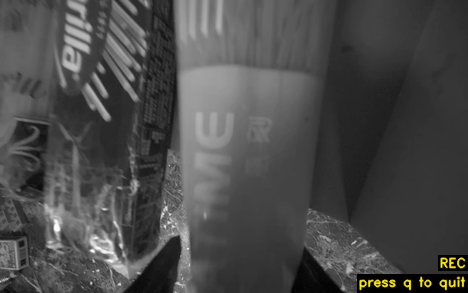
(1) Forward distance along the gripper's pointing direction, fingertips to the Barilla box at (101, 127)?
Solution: approximately 23 mm
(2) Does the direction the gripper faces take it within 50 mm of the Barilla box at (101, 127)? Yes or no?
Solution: no
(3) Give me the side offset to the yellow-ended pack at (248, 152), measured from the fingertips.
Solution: right 6 mm
